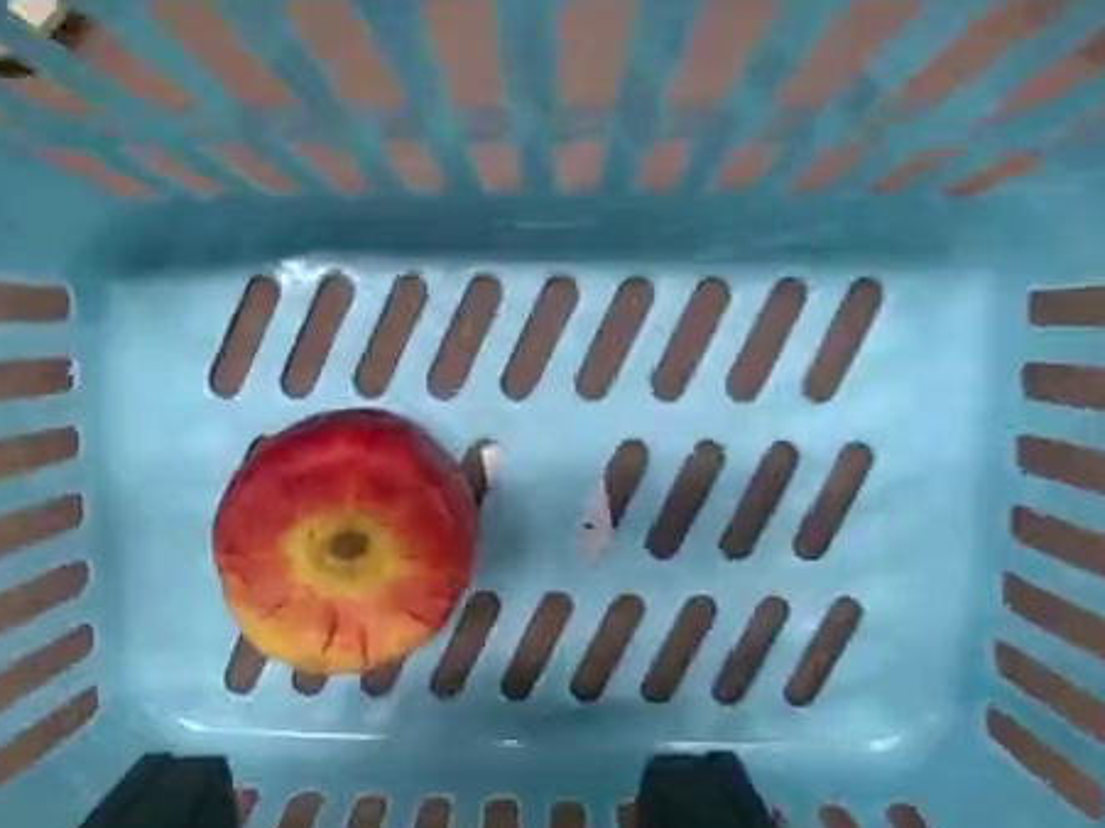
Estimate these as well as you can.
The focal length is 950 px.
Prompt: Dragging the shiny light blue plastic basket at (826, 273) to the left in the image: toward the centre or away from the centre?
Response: Toward the centre.

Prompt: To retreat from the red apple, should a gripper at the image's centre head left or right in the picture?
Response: Right.

